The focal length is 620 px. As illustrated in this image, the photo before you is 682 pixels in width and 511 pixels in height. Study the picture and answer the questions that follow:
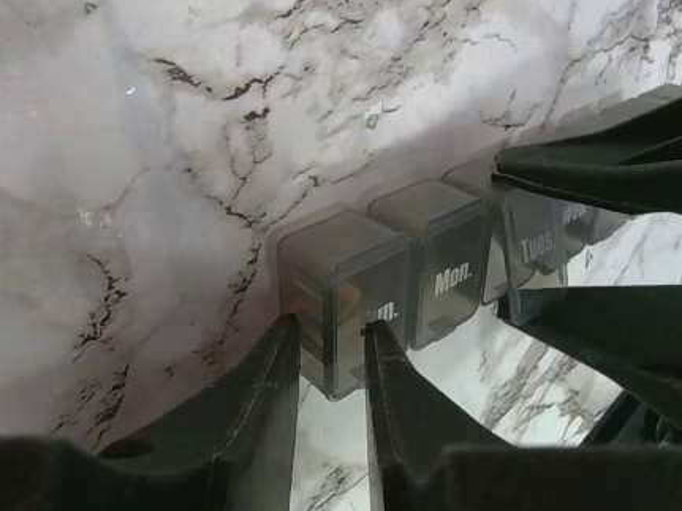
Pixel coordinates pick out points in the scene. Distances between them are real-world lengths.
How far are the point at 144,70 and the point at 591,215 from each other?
148 millimetres

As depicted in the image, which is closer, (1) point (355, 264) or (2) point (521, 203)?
(1) point (355, 264)

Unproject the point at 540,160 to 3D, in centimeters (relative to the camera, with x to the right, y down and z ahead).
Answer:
(5.3, -2.5, 16.2)

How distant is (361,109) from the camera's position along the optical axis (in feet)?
0.532

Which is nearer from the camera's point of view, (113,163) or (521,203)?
(113,163)

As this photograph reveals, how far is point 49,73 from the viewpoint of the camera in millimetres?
110

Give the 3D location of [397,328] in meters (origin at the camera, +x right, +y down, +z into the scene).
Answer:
(0.014, 0.018, 0.155)

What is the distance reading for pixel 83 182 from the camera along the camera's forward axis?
0.118m

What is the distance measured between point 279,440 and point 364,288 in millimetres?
46

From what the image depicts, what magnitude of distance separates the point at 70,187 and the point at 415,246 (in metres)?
0.077

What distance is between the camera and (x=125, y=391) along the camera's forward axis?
13.5 centimetres

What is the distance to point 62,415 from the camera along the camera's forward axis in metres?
0.126

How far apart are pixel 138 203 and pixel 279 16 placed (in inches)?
2.05

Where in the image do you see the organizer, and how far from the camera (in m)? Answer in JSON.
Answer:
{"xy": [432, 266], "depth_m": 0.156}

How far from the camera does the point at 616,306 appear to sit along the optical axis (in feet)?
0.579

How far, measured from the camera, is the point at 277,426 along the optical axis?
0.101 metres

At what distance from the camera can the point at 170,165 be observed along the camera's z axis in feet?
0.425
